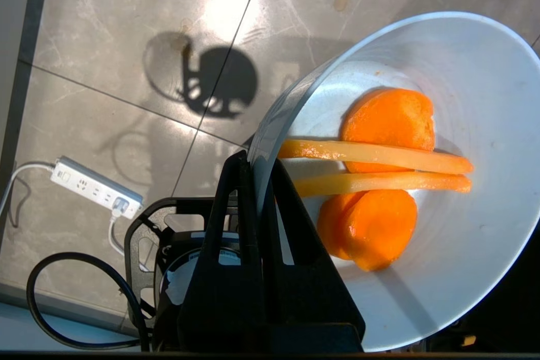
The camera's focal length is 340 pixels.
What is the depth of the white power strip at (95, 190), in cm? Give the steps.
Real size ≈ 6.4 cm
Edges: (90, 200), (103, 176)
Size in pixels = √((103 − 90)² + (200 − 176)²) = 27 px
Distance from the camera = focal length × real size / size in pixels = 340 × 6.4 / 27 = 80.6 cm
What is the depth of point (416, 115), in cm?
20.3
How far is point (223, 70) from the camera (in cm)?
70.8
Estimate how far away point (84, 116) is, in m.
0.738
